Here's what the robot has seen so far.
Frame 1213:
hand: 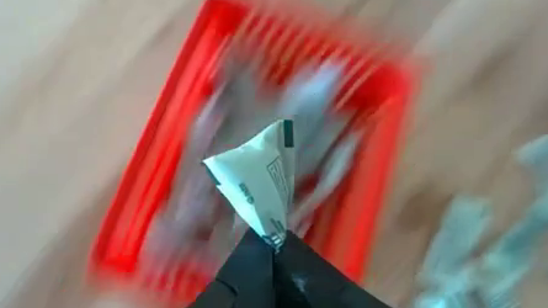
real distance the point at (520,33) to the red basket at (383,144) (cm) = 14.1
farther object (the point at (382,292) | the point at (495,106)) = point at (495,106)
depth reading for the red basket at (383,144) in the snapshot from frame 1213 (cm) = 25.5
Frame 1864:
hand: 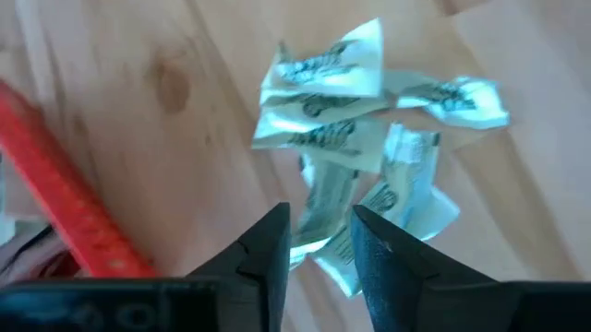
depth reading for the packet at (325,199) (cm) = 13.3
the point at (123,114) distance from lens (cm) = 15.0
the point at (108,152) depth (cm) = 14.5
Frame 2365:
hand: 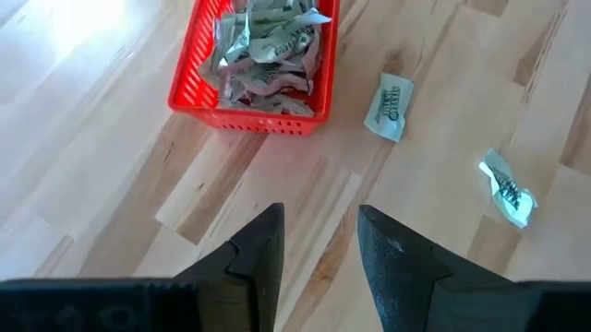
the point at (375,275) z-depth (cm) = 8.8
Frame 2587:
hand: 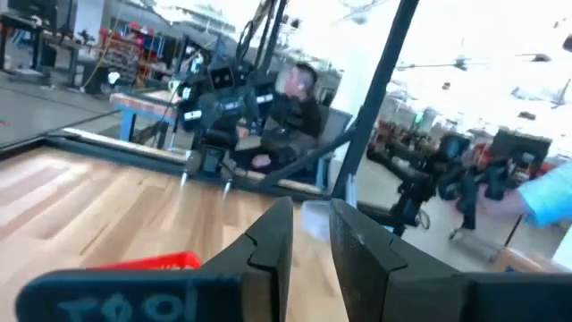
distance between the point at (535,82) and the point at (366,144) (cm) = 389.9
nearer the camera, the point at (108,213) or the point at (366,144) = point at (108,213)
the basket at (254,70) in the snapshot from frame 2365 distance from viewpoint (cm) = 24.6
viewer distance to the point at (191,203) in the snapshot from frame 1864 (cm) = 13.8
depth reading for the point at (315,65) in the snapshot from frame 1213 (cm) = 25.8
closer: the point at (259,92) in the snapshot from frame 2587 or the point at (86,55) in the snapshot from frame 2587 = point at (259,92) in the snapshot from frame 2587
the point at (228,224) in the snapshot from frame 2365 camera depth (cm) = 23.6
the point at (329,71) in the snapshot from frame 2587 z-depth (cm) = 381.5
